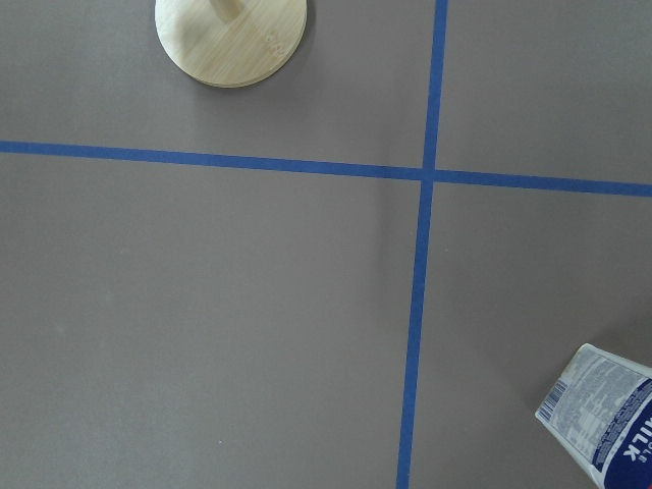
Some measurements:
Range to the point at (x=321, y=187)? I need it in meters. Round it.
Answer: 0.39 m
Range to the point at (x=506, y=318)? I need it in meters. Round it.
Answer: 0.38 m
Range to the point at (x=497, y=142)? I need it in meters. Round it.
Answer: 0.38 m
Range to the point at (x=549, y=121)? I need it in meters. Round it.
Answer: 0.38 m
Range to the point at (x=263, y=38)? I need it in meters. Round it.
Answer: 0.39 m
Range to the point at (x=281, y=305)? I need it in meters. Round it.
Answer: 0.39 m
